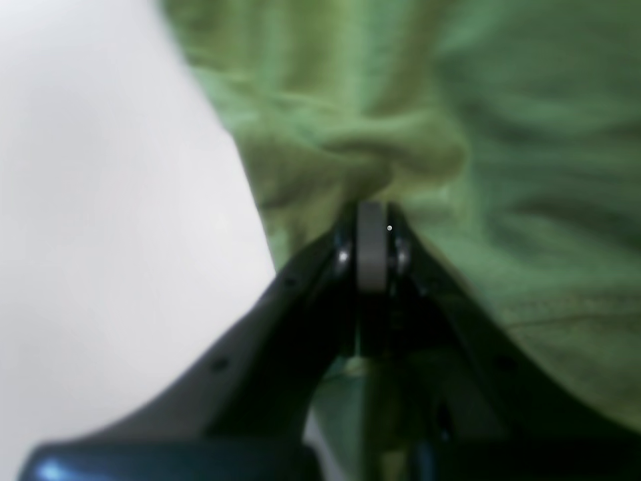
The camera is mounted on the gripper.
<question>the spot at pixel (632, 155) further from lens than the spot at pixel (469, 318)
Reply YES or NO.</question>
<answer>YES</answer>
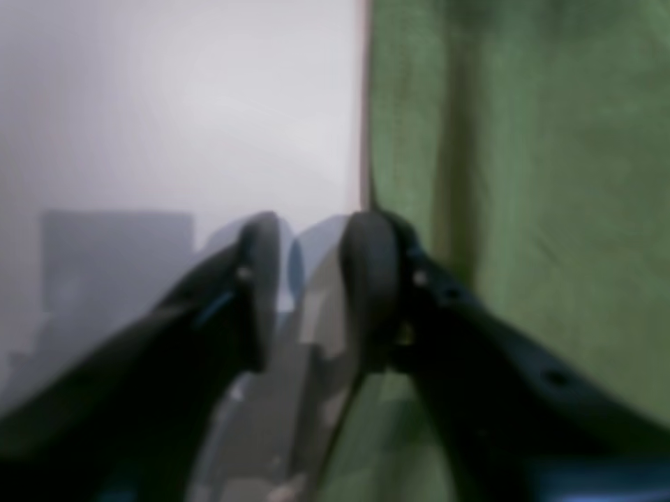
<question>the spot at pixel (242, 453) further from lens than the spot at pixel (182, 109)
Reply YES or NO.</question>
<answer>YES</answer>
